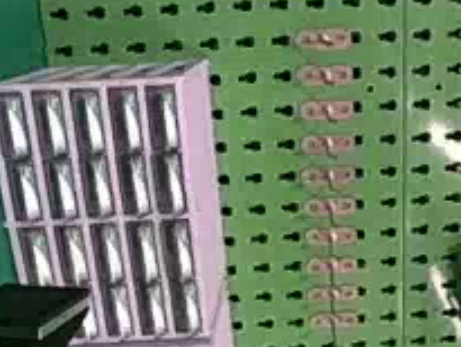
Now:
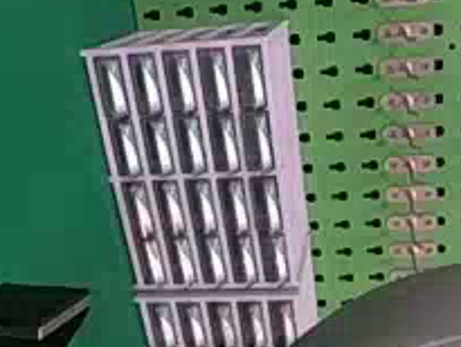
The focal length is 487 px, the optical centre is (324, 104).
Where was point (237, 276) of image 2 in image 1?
[144, 327]
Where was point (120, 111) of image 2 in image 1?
[20, 152]
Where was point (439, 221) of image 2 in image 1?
[359, 264]
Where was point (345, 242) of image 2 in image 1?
[264, 287]
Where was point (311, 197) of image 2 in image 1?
[229, 240]
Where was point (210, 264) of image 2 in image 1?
[115, 316]
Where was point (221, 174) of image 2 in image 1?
[130, 218]
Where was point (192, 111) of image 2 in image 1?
[100, 152]
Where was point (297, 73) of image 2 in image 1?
[217, 113]
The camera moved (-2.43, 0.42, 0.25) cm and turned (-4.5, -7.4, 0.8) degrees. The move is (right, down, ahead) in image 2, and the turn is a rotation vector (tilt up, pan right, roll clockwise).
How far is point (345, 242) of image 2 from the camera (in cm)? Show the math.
Same point in image 1: (264, 287)
Lens distortion: small
With the camera's turn undone = (264, 287) rotated by (4.5, 7.4, -0.8) degrees = (330, 244)
Shift in x = 330 - 345 = -15 px
Pixels from centre = 330 - 324 = 6 px
Depth = (focal length · move right - pixels from centre · move ahead) / shift = (487 · (-2.43) - 6 · 0.25) / (-15) = (-1183.41 - 1.5) / (-15) = -1184.91 / (-15) = 79.0 cm
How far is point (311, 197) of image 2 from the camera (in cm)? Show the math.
Same point in image 1: (229, 240)
Lens distortion: small
With the camera's turn undone = (229, 240) rotated by (4.5, 7.4, -0.8) degrees = (296, 199)
Shift in x = 296 - 311 = -15 px
Pixels from centre = 296 - 324 = -28 px
Depth = (focal length · move right - pixels from centre · move ahead) / shift = (487 · (-2.43) - (-28) · 0.25) / (-15) = (-1183.41 - (-7)) / (-15) = -1176.41 / (-15) = 78.4 cm
